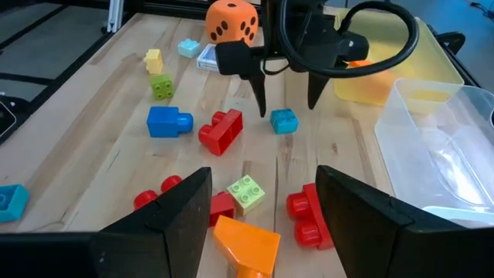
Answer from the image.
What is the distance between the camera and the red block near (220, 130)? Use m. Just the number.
0.328

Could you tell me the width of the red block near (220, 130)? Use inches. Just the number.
1.6

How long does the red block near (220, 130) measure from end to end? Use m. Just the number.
0.068

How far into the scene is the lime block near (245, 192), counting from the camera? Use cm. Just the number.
28.2

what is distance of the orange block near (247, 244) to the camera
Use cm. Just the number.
23.2

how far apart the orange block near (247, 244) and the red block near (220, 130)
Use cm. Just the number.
14.9

